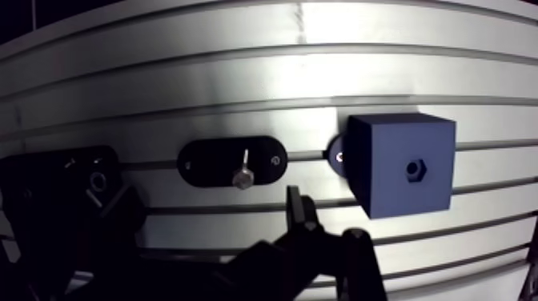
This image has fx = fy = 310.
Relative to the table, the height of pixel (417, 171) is 6.3 centimetres.
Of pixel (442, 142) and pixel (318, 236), pixel (442, 142) is lower.
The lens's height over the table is 28.0 centimetres.
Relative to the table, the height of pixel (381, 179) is 7.0 centimetres.
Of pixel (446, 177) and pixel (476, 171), pixel (446, 177) is higher.
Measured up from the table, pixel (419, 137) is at 7.0 centimetres.
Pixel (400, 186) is 7.0 centimetres above the table.
